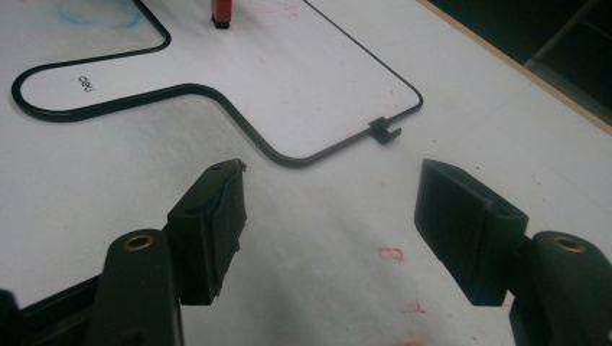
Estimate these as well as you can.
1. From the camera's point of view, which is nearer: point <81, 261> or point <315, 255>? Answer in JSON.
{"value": "point <81, 261>"}
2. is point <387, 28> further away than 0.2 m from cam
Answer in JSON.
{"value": true}
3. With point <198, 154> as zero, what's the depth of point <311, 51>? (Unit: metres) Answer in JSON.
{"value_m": 0.094}
